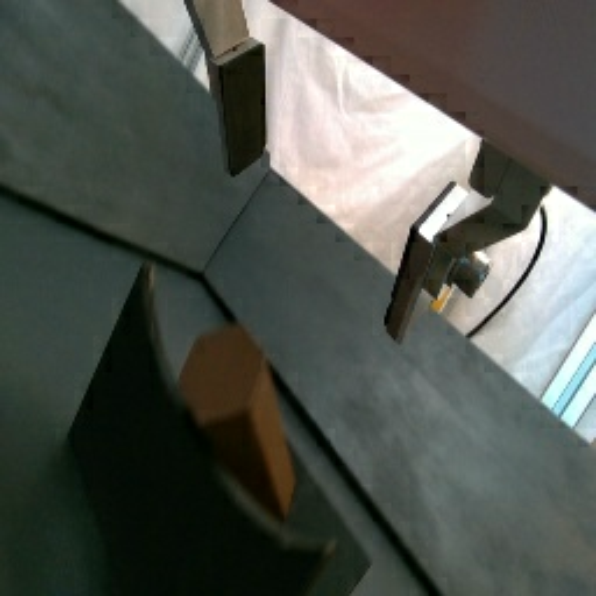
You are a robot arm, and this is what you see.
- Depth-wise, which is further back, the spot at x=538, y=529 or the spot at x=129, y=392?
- That would be the spot at x=538, y=529.
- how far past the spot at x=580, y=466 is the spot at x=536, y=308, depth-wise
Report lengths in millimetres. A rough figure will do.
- About 137 millimeters.
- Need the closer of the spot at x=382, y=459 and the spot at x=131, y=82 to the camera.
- It's the spot at x=382, y=459.
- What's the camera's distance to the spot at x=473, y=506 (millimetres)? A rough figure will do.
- It's 312 millimeters away.
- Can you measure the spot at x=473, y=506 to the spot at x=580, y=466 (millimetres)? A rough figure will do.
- About 115 millimeters apart.
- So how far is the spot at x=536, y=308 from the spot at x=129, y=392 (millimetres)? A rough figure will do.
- roughly 504 millimeters
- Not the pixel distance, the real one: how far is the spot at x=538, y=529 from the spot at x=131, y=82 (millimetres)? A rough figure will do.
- About 514 millimeters.
